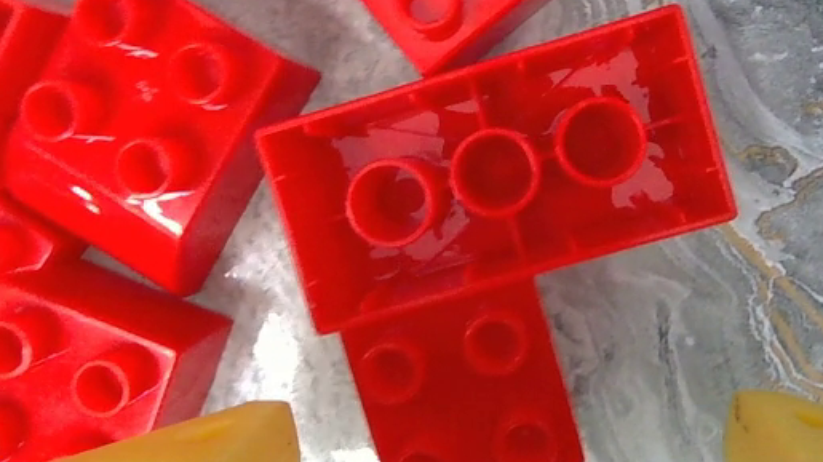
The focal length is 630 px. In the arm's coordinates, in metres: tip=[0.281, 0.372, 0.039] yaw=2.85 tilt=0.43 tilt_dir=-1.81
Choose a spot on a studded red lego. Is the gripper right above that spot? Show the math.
Studded red lego: at (130, 151)
Spot straight below the gripper: (511, 418)
Error right in the image ≈ -0.056 m
Error up in the image ≈ 0.042 m
Image right, in the arm's axes = (cos(yaw), sin(yaw)) = (cos(2.85), sin(2.85)) = (-0.958, 0.287)
Image up, in the arm's axes = (-sin(yaw), cos(yaw)) = (-0.287, -0.958)
Move = error right × image right + error up × image up = -0.056 × (-0.958, 0.287) + 0.042 × (-0.287, -0.958) = (0.042, -0.056) m
Target = tip + move = (0.281, 0.372) + (0.042, -0.056) = (0.323, 0.316) m
Length of the move = √(0.042² + (-0.056)²) = 0.070 m
Lined up (within 0.02 m)? 0.070 ≥ 0.02, so no
